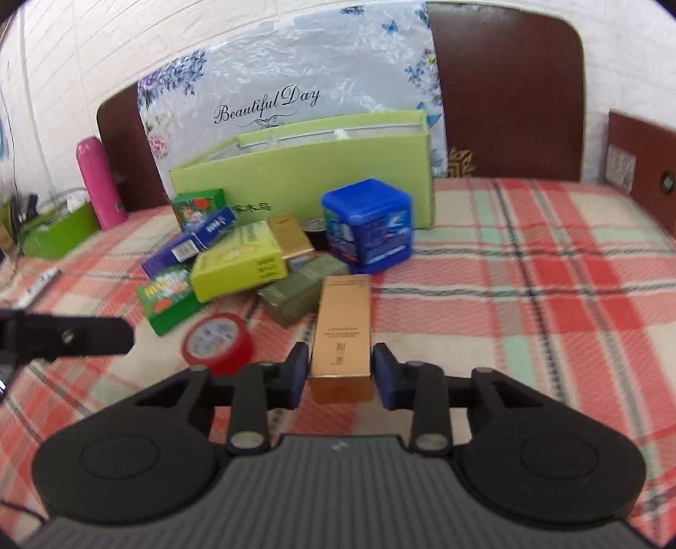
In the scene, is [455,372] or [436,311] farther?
[436,311]

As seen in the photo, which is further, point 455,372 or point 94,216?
point 94,216

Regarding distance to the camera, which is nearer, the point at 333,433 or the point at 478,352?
the point at 333,433

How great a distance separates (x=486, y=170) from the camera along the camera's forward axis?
37.6cm

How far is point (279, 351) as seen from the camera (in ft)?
0.630

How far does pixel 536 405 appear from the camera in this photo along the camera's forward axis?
0.065 metres

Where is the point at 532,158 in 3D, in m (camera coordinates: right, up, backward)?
(0.262, 0.155, -0.345)

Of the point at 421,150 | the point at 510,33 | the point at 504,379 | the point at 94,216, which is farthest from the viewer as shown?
the point at 94,216

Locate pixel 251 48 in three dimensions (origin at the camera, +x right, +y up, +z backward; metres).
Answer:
(-0.121, 0.311, -0.342)

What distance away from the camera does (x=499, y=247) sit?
246mm

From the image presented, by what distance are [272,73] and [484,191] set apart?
316mm

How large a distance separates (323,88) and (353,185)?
0.207 meters

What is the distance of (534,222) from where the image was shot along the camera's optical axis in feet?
0.858

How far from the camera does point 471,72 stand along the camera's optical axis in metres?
0.307

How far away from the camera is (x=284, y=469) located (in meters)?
0.048

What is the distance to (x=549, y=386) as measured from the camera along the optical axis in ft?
0.447

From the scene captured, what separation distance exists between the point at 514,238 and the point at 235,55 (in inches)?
16.69

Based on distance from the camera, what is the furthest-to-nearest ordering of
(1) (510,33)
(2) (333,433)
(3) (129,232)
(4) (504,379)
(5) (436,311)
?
(3) (129,232), (1) (510,33), (5) (436,311), (2) (333,433), (4) (504,379)

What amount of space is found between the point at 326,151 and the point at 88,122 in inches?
25.34

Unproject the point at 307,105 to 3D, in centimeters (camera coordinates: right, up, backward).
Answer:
(-4.1, 22.5, -37.9)

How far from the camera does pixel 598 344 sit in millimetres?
146

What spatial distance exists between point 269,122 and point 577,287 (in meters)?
0.421

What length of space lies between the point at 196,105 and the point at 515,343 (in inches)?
19.96
